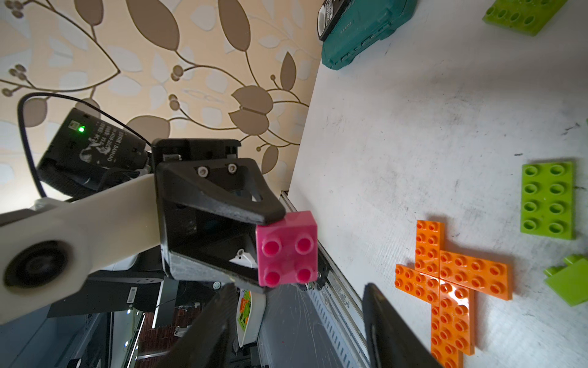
**Which side of the jaws is the green brick at column 521, row 16 on in the picture, left or right?**
Right

**In this shot from the gripper camera, is the pink brick at column 286, row 239 aligned to within 1.5 inches with the direction the gripper points? True or false?**
True

**Versus the pink brick at column 286, row 239, is the green brick at column 521, row 16 closer or farther in camera depth?**
Farther

**Image-space vertical direction needed to move the green brick at column 521, row 16 onto the pink brick at column 286, row 239: up or down?**
Down

